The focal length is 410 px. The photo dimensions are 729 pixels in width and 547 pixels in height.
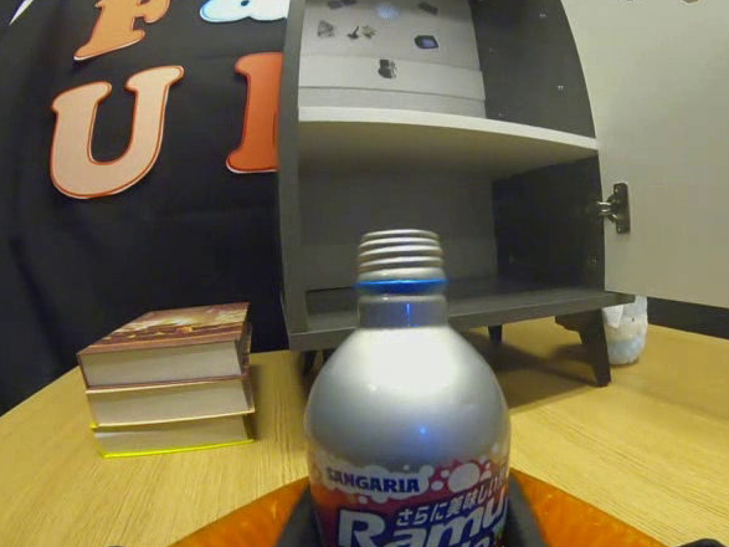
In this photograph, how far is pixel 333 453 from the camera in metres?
0.09

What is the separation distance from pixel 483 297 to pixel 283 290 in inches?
8.20

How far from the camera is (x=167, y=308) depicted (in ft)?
2.28

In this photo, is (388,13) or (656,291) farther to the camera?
(388,13)

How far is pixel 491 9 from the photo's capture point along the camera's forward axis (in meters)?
0.56

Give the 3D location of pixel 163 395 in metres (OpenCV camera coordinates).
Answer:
(-0.198, 0.129, 0.333)

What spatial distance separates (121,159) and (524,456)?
835 millimetres

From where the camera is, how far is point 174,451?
337mm

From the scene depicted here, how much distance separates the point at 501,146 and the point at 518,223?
201 mm

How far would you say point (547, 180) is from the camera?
0.47 m

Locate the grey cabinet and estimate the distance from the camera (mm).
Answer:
(422, 131), 333 mm

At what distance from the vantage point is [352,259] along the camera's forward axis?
1.868 ft

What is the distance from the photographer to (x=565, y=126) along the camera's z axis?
43.7 cm

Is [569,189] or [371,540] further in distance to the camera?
[569,189]

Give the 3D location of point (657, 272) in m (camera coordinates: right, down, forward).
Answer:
(0.282, -0.006, 0.309)

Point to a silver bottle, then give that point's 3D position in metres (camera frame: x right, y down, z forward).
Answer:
(407, 432), at (0.009, 0.041, 0.084)

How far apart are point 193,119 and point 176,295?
38.2 centimetres

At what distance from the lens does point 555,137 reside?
13.76 inches

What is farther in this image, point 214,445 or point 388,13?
point 388,13
